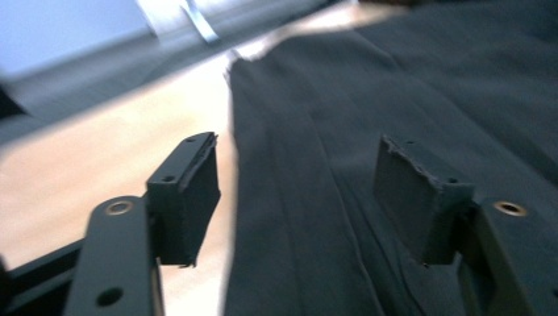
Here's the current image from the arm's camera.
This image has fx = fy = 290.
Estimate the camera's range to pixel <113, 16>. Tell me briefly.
The camera is separated from pixel <113, 16> by 1428 mm.
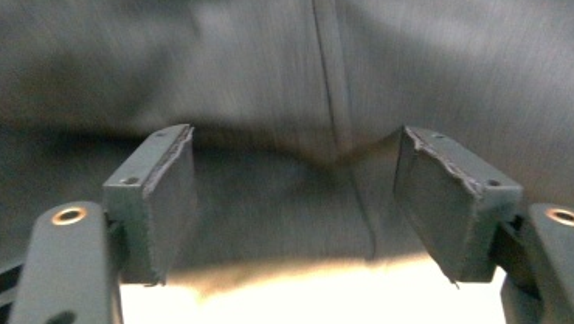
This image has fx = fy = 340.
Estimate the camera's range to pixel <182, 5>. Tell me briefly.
The camera is separated from pixel <182, 5> by 95 mm.
